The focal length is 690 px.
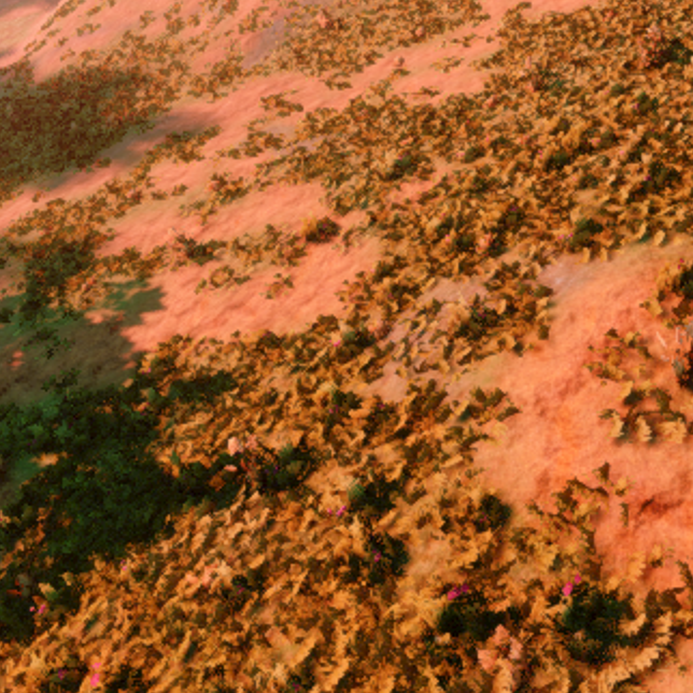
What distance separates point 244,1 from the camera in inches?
1060

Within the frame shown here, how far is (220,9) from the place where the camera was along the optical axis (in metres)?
27.0

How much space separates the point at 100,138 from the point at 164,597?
19432mm

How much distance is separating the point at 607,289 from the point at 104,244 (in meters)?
13.3

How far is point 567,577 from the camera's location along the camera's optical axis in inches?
240

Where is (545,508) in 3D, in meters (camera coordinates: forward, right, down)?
(6.77, 1.99, 1.58)

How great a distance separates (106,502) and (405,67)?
15885mm

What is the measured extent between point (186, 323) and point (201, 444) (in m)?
4.17

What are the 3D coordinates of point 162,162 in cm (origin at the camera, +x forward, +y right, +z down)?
(2070, -539, -554)

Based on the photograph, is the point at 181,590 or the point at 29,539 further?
the point at 29,539

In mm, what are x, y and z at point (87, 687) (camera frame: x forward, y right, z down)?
(7252, -2486, 3295)

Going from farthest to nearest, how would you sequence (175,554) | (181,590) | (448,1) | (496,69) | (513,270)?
(448,1), (496,69), (513,270), (175,554), (181,590)

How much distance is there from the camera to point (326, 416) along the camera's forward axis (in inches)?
385

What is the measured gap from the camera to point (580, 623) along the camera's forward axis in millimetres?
5719

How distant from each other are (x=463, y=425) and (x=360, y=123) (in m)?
12.3

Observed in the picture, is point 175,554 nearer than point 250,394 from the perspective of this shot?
Yes

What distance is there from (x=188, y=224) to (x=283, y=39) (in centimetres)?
1150

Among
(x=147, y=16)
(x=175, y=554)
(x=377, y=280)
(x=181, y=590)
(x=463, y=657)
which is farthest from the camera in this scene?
(x=147, y=16)

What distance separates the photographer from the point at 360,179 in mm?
15175

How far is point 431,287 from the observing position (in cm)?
1123

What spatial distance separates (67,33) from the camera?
3105cm

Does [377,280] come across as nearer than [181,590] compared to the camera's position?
No

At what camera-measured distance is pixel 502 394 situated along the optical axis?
809 cm
